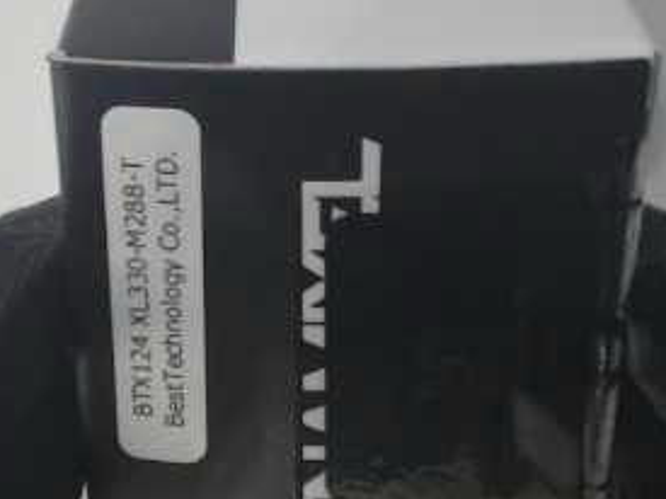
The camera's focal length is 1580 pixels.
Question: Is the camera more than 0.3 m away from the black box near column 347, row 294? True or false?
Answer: False

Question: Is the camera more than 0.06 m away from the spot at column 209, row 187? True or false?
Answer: True

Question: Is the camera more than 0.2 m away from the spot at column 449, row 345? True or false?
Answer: False

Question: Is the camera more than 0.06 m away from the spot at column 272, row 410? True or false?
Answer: True

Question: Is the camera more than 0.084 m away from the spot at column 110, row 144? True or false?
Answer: True

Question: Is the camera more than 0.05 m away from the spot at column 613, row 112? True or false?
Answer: True

